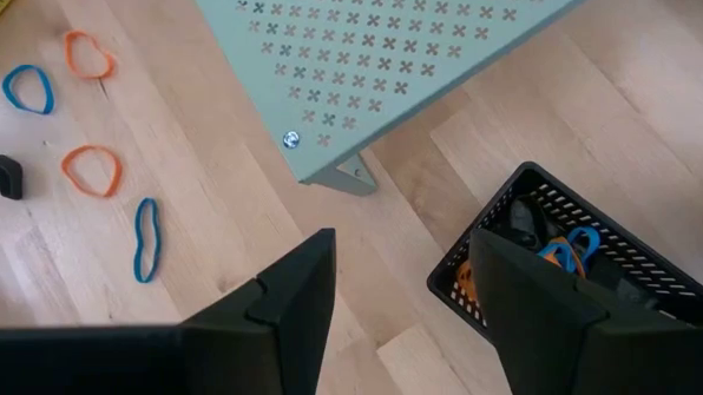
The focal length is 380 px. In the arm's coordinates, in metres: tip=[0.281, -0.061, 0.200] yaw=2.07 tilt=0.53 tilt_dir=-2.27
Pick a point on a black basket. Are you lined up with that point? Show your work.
Black basket: at (687, 302)
Going straight down, the gripper lands at: (439, 234)
Error right in the picture ~ 0.163 m
Error up in the picture ~ -0.044 m
Picture right, in the arm's axes = (cos(yaw), sin(yaw)) = (cos(2.07), sin(2.07)) = (-0.479, 0.878)
Picture up, in the arm's axes = (-sin(yaw), cos(yaw)) = (-0.878, -0.479)
Move = error right * picture right + error up * picture up = 0.163 * (-0.479, 0.878) + (-0.044) * (-0.878, -0.479) = (-0.039, 0.164) m
Target = tip + move = (0.281, -0.061) + (-0.039, 0.164) = (0.242, 0.103) m
Length of the move = sqrt((-0.039)**2 + 0.164**2) = 0.169 m
Lined up (within 0.02 m)? 0.169 >= 0.02, so no
